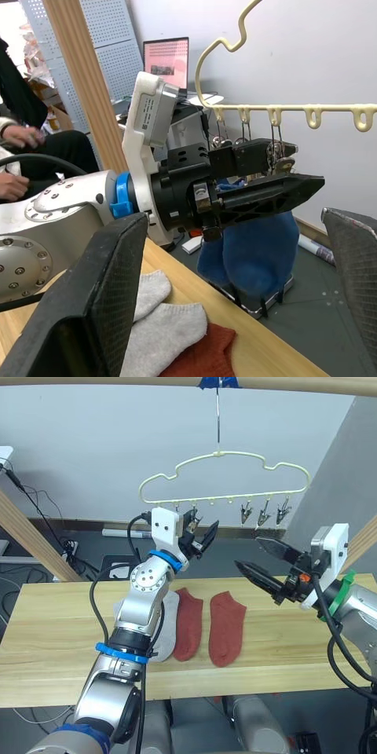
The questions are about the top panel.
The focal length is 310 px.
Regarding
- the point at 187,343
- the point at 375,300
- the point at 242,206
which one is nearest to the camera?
the point at 375,300

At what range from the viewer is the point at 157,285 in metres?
0.425

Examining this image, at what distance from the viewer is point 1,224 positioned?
0.217 metres

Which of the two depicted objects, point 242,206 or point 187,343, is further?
point 187,343

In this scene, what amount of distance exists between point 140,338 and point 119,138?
330mm

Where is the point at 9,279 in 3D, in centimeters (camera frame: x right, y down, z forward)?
(-12.0, 6.1, 21.3)

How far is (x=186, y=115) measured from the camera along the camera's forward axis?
1.163 metres

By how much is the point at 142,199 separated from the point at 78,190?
0.167ft

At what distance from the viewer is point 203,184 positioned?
208 mm

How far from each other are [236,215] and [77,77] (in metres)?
0.380

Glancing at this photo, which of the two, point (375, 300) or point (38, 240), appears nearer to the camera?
point (375, 300)

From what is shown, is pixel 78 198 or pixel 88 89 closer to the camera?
pixel 78 198

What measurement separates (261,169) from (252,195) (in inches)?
1.88

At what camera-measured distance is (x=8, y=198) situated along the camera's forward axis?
0.843 metres

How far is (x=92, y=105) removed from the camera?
0.495m

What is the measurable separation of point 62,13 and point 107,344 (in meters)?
0.473

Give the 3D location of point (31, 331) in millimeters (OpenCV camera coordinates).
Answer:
(-30, 27, 60)

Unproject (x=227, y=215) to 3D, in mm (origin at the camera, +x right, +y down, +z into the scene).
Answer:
(27, 18, 208)

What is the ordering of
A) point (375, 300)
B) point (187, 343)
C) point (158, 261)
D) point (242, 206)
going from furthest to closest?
point (158, 261)
point (187, 343)
point (242, 206)
point (375, 300)

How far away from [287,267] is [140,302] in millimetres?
199

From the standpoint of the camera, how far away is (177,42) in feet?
4.452

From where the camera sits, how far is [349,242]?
8.6cm

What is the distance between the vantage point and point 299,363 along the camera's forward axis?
1.018 feet
